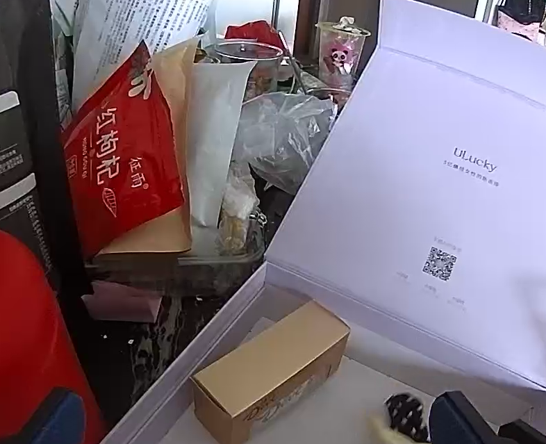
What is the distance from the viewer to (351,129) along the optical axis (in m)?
0.323

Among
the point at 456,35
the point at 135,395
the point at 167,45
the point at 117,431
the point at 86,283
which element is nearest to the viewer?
the point at 117,431

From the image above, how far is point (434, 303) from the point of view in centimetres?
25.9

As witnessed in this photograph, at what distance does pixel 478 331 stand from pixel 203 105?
247mm

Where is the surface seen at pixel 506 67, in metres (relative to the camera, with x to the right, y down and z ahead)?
(0.194, -0.134, 0.303)

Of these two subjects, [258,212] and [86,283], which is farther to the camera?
[258,212]

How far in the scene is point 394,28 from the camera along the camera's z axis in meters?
0.336

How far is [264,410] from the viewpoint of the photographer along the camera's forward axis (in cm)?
22.7

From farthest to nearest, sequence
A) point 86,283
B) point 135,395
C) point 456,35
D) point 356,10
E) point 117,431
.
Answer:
point 356,10
point 456,35
point 86,283
point 135,395
point 117,431

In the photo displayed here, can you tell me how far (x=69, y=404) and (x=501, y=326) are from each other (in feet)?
0.834

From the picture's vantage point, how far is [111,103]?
11.69 inches

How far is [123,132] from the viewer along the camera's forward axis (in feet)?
0.926

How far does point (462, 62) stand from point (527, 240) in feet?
0.528

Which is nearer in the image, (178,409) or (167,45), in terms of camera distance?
(178,409)

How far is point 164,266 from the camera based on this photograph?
0.292 metres

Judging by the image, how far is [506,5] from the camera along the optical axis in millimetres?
1528

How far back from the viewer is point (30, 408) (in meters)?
0.127

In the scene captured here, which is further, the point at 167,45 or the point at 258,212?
the point at 167,45

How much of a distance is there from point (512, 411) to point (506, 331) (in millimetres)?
63

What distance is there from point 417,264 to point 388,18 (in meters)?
0.213

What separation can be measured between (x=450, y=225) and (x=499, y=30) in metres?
0.168

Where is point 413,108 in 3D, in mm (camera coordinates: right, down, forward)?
(113, -93, 323)

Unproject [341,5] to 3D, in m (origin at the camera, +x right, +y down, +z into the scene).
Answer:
(0.577, -1.806, 3.198)
